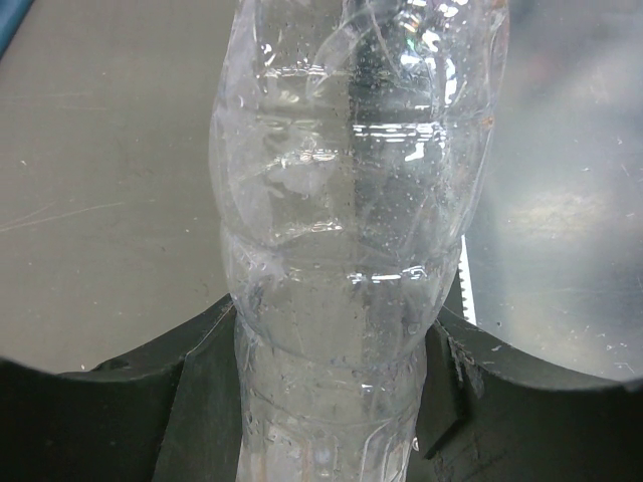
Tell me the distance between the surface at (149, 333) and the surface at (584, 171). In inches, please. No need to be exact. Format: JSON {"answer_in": 23}
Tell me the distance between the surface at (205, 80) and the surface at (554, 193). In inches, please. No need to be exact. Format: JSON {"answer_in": 18}
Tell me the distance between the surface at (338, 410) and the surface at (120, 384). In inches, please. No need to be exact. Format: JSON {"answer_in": 2}
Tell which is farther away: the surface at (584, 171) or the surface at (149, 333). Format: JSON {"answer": "surface at (584, 171)"}
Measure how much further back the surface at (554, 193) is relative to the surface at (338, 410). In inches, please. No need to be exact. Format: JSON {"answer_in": 17}
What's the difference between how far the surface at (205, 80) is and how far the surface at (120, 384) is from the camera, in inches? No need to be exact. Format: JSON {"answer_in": 17}
